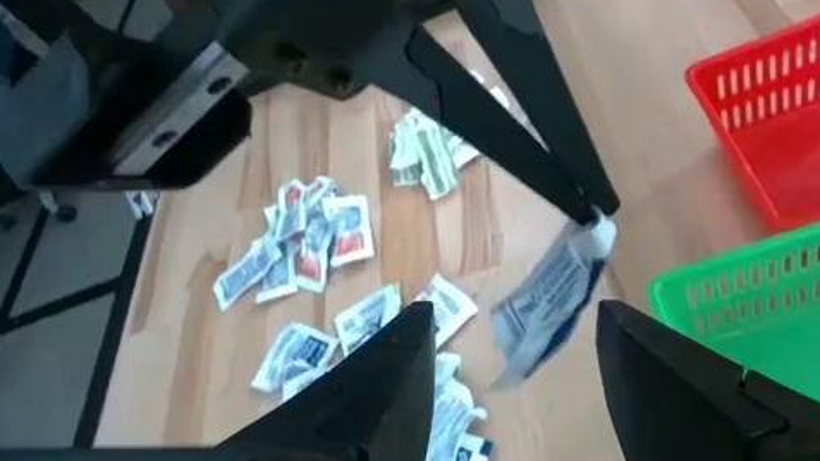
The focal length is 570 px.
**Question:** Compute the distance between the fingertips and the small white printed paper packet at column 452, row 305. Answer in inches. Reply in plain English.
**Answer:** The gap between the jaw tips and the small white printed paper packet at column 452, row 305 is about 9.1 inches.

